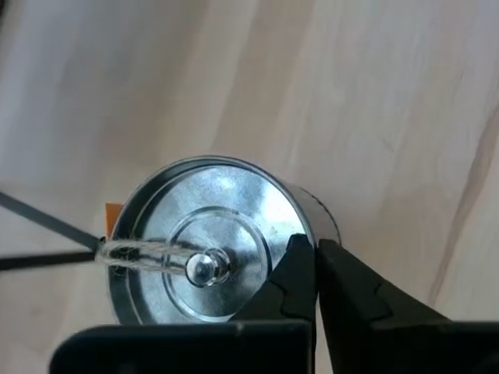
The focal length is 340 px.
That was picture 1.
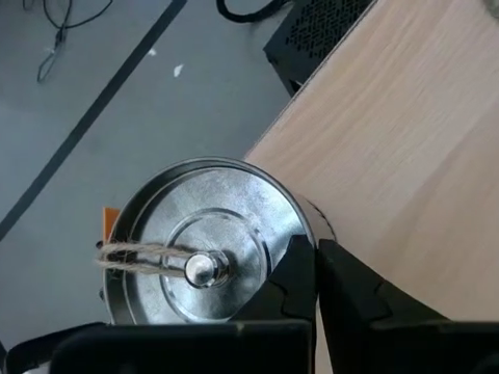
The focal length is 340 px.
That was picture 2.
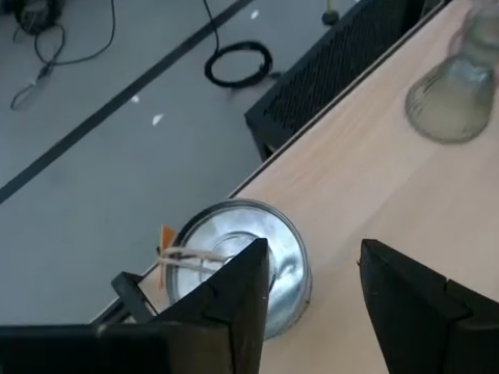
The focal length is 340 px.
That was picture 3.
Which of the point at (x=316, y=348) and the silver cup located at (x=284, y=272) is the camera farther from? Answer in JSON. {"answer": "point at (x=316, y=348)"}
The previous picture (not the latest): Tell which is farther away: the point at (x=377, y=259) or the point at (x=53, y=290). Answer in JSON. {"answer": "point at (x=53, y=290)"}
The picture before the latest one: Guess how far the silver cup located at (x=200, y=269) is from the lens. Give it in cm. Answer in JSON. {"answer_cm": 10}
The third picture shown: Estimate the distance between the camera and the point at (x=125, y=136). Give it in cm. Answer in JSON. {"answer_cm": 154}
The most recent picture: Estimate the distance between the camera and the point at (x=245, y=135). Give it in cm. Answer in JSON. {"answer_cm": 142}
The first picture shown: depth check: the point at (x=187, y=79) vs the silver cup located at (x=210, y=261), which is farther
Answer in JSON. {"answer": "point at (x=187, y=79)"}
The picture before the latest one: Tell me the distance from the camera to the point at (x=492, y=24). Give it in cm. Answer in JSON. {"answer_cm": 17}
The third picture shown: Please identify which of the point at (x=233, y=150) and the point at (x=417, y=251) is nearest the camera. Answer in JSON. {"answer": "point at (x=417, y=251)"}
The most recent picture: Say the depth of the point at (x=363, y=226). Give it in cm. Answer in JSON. {"answer_cm": 25}
